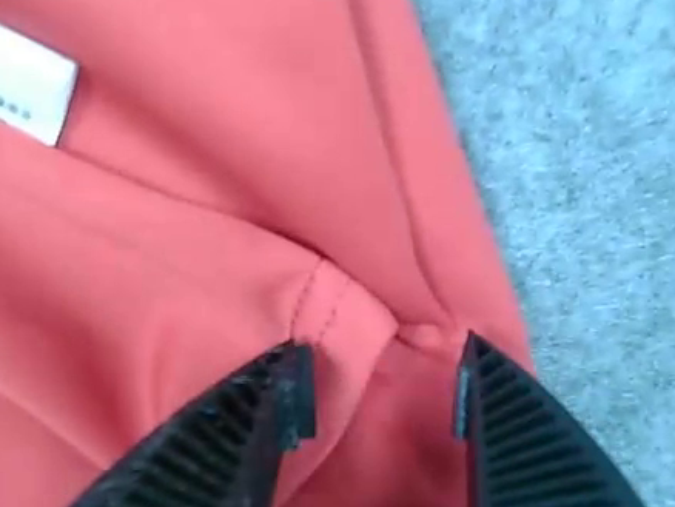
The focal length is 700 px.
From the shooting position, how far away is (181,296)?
0.137 m

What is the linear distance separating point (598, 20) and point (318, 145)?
5.7 centimetres

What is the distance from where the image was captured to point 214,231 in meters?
0.134

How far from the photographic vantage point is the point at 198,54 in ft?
0.398

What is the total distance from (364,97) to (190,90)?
31 mm

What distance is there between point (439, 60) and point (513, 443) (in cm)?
7.0

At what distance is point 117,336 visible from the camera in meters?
0.139

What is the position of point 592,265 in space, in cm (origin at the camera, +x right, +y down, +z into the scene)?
(5.4, 0.3, 14.6)

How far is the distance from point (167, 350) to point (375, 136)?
2.30 inches

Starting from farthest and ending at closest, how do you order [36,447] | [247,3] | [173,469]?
[36,447]
[247,3]
[173,469]

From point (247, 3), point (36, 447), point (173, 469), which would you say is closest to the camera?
point (173, 469)

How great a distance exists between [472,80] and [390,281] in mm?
41

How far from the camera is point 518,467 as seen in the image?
0.095 metres

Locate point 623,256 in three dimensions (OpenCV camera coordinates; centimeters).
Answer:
(6.0, 0.1, 14.6)

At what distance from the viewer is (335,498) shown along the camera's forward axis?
0.146m

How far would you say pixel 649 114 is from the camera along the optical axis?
0.443 ft

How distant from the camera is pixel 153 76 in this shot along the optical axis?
0.123m

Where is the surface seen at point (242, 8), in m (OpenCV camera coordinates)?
(-0.016, -0.042, 0.120)

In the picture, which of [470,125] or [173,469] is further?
[470,125]

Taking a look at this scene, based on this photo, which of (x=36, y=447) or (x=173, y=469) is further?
(x=36, y=447)

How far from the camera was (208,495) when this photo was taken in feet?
0.304

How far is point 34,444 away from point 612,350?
0.413ft
